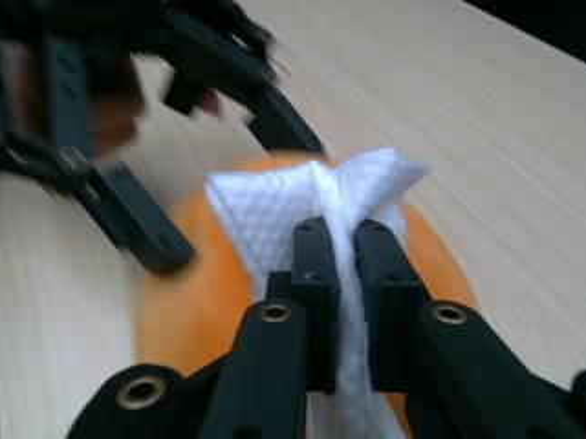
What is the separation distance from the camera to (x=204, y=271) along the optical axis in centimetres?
10.8

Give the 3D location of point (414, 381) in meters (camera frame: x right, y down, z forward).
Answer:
(0.022, 0.029, 0.070)

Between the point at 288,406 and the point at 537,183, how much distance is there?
12.59 inches

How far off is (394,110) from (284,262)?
29.1cm

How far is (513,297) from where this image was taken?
9.08 inches

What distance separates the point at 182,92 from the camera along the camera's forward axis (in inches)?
7.32

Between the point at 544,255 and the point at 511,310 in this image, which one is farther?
the point at 544,255

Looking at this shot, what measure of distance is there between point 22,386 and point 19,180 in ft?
0.487

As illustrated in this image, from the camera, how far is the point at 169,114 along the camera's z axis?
330 mm

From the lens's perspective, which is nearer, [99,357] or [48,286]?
[99,357]

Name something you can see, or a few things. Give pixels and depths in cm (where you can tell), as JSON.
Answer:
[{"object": "folded wipe", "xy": [314, 207]}, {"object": "ball", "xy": [185, 317], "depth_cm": 10.2}]

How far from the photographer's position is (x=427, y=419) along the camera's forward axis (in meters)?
0.064

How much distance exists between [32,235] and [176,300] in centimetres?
18.2

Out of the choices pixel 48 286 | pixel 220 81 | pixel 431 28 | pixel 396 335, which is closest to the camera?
pixel 396 335

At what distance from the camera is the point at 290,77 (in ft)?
1.251

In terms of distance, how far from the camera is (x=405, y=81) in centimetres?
39.4

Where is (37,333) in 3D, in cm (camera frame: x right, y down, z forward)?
(-12.8, 5.7, 19.9)

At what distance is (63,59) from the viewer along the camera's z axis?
0.130 meters
